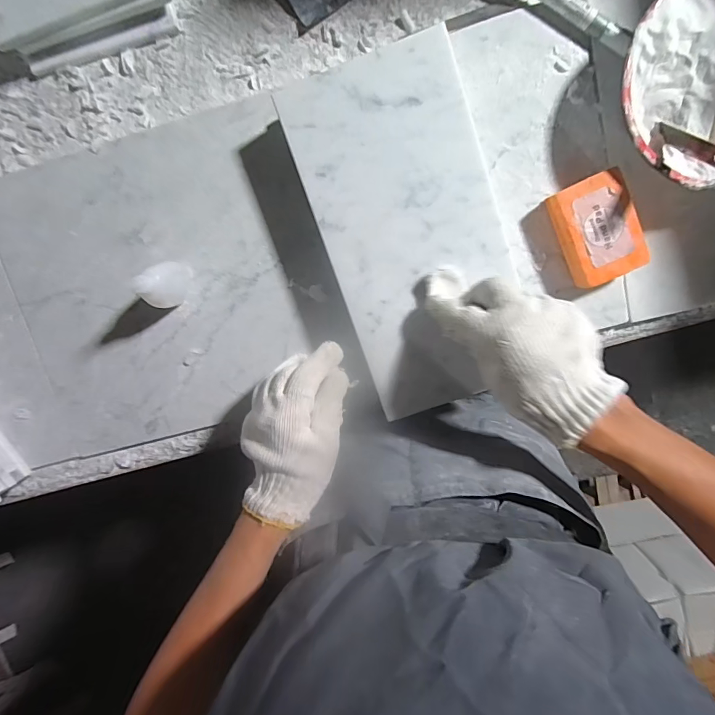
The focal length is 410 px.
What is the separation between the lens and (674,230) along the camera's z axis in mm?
389

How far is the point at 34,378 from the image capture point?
0.455 metres

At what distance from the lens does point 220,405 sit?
0.444 m

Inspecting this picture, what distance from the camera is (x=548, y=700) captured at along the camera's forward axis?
148mm

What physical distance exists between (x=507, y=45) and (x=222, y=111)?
10.86 inches

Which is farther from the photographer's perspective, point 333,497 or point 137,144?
point 137,144

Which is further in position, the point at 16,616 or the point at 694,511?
the point at 16,616

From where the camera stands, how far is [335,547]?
0.323 m

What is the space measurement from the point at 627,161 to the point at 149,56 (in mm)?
470

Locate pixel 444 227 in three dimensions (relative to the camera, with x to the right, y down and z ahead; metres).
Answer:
(0.076, -0.113, 0.356)

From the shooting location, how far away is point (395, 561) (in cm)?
25.2

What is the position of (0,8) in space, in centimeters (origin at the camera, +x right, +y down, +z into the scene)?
(-31.9, -31.2, 36.6)

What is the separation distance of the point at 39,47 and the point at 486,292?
18.55 inches

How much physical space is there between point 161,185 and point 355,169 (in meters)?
0.204

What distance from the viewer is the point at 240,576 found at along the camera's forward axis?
325 millimetres

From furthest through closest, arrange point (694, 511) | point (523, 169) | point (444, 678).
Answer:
point (523, 169), point (694, 511), point (444, 678)

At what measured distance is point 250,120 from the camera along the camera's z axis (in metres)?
0.402

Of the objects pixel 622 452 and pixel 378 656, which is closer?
pixel 378 656

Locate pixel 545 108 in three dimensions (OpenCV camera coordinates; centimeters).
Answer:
(17.6, -23.3, 38.3)

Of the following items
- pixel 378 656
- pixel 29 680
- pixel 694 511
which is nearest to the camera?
pixel 378 656

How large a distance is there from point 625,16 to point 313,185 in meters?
0.310

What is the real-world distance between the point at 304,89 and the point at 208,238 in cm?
16.6

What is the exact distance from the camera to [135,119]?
1.351ft
